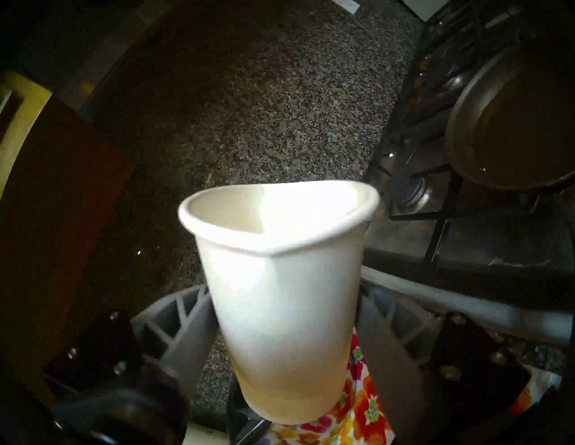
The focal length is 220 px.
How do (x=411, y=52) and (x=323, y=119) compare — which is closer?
(x=323, y=119)

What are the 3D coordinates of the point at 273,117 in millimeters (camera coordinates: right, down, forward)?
(-30, -246, 492)

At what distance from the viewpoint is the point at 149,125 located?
422 millimetres

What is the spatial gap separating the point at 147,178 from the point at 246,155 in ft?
0.701

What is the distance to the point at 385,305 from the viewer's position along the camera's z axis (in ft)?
0.285

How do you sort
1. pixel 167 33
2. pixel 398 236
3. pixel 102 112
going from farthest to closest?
pixel 167 33 > pixel 102 112 > pixel 398 236

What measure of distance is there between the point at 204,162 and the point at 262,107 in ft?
0.609

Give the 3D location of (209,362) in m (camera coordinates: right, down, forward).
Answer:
(-0.170, 0.304, 0.444)

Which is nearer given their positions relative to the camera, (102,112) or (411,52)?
(102,112)

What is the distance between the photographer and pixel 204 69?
452 millimetres

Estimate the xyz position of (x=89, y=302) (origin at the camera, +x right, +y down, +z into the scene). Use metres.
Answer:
(-0.413, 0.167, 0.384)

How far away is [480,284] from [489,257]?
0.027 meters

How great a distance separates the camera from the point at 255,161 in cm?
48.0

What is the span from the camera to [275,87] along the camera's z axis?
0.494 meters

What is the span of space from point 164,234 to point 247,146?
10.16 inches

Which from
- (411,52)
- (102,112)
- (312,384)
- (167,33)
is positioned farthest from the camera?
(411,52)

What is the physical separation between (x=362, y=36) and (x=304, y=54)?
22.7 centimetres

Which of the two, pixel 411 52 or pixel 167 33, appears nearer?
pixel 167 33

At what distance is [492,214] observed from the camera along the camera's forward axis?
18.6 cm

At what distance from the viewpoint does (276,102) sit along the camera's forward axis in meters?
0.494

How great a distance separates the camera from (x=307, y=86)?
516 millimetres

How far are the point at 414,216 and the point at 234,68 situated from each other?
0.497 metres

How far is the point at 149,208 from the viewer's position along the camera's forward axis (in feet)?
1.385
